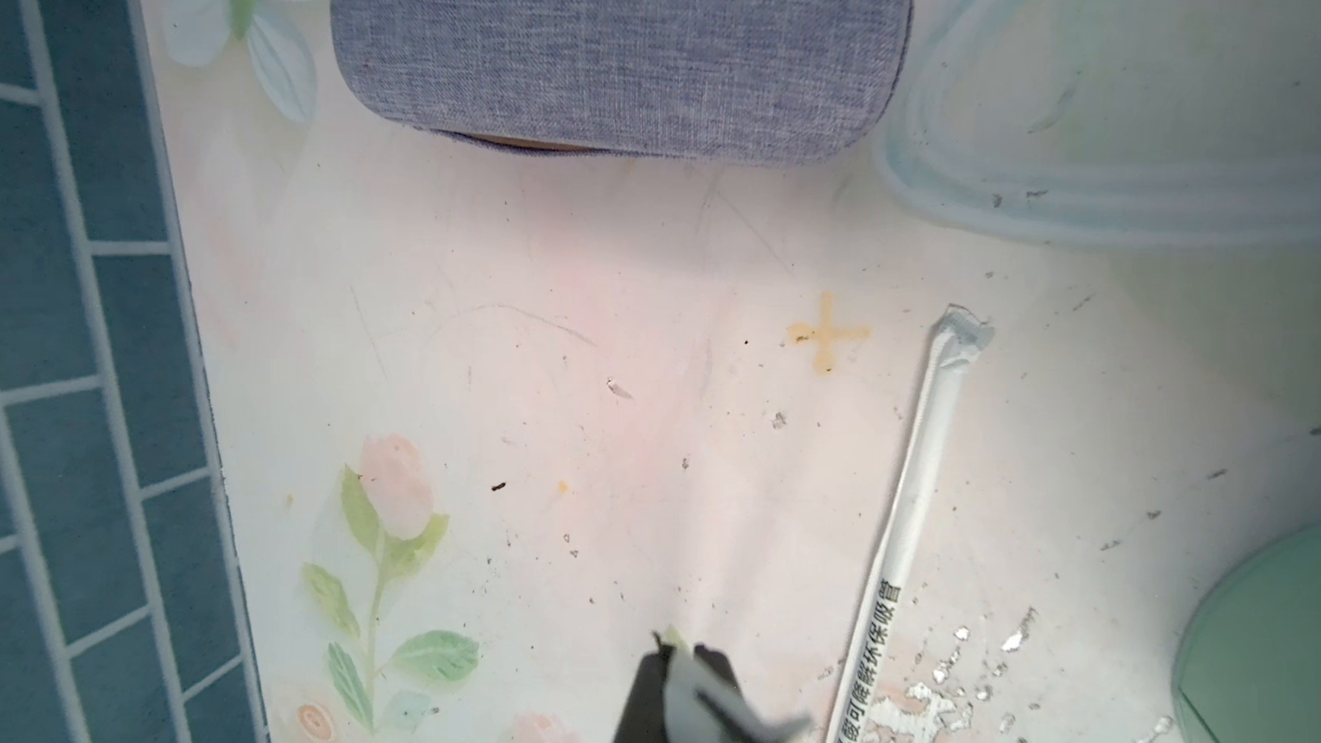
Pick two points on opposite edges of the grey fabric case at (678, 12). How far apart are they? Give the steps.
Actual span ≈ 15.8 cm
Edge pixels: (331, 12), (910, 12)
Span in pixels = 910 − 331 = 579 px
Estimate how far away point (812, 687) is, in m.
0.188
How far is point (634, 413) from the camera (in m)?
0.187
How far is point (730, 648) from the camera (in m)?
0.195
